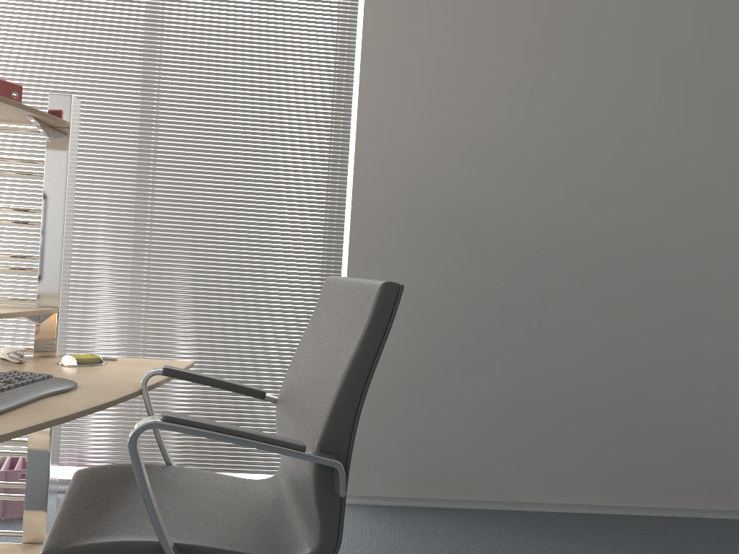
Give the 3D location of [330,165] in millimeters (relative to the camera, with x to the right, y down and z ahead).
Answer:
(-185, -523, 3002)

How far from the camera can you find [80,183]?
9.62 feet

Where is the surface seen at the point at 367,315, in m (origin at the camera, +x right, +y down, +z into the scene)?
(0.00, 0.08, 1.30)

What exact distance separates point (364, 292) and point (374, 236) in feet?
5.24

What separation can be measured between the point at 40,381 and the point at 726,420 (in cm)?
297

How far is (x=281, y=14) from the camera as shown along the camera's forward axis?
9.78 feet

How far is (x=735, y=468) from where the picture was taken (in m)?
3.08

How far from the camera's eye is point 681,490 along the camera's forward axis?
10.1ft

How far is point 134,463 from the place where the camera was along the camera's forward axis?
1112mm

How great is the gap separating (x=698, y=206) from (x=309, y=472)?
2549 millimetres

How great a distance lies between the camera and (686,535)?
281 cm

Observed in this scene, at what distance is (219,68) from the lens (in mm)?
2967

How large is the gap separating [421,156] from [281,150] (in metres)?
0.65

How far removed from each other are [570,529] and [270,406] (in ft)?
4.73

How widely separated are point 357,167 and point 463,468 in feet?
4.87

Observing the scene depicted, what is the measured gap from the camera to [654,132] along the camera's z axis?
9.97 ft

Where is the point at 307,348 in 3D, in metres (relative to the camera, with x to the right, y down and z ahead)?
(-0.16, 0.18, 1.62)

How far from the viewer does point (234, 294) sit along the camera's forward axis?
2.98 meters
